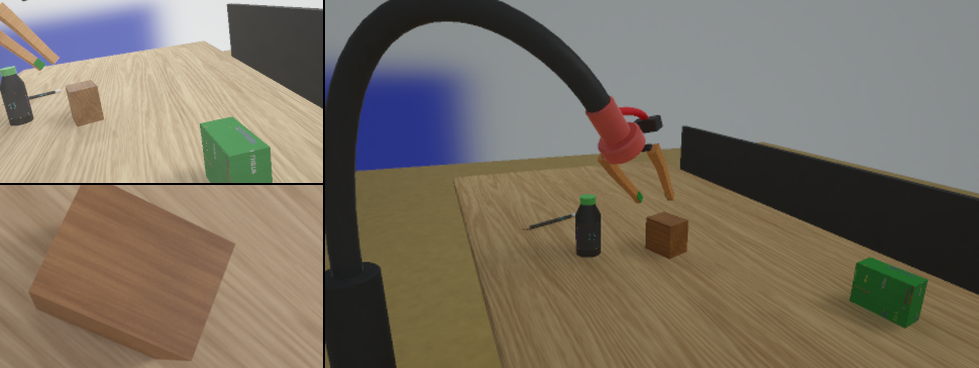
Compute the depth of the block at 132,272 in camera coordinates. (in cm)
Around 17.9 centimetres.
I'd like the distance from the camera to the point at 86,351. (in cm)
Around 23.6 centimetres.
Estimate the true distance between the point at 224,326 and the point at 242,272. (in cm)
Around 3.4 centimetres.
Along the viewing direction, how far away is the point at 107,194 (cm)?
Around 18.2 centimetres.
